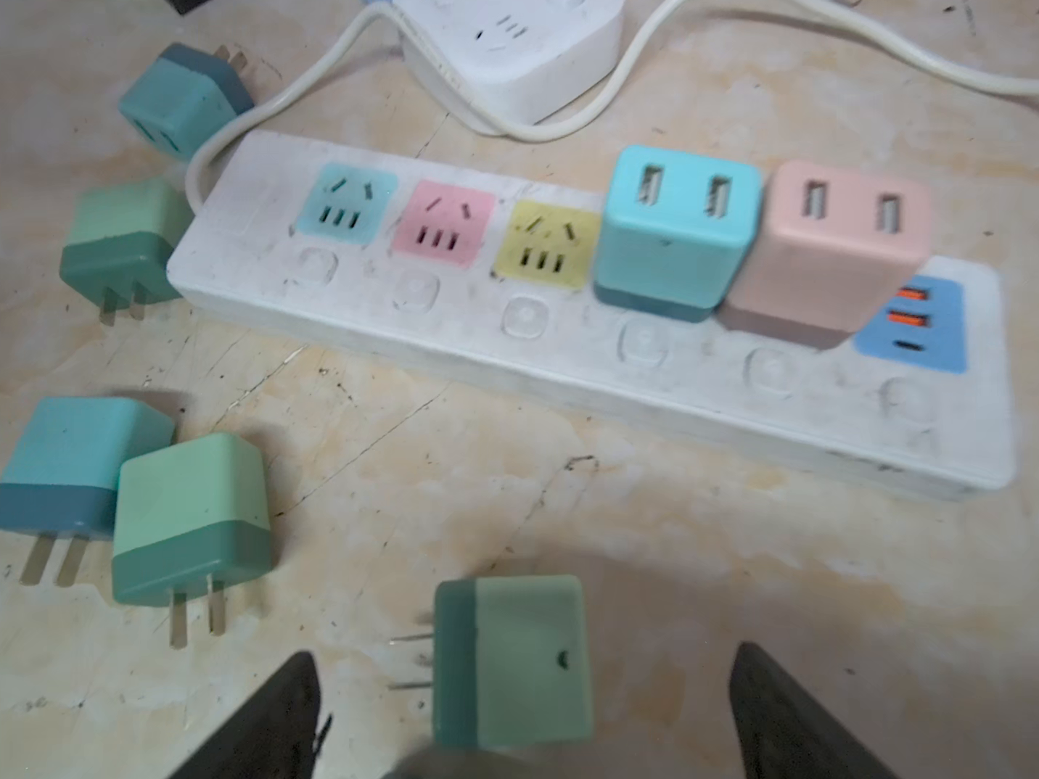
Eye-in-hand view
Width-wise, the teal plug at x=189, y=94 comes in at 0.06 metres.
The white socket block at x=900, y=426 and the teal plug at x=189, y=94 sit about 0.32 metres from each other.
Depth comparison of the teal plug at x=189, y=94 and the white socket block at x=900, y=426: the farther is the teal plug.
